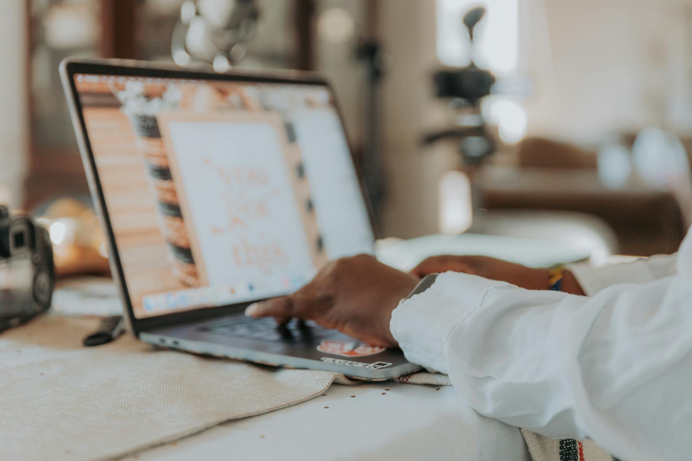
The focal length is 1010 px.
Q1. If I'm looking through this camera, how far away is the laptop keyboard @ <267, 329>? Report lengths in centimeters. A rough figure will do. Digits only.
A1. 83

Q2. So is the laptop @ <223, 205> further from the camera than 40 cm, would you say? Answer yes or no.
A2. yes

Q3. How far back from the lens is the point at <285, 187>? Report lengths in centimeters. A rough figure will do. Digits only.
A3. 99

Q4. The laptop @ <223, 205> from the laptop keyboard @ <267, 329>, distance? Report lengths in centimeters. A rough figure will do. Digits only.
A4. 15

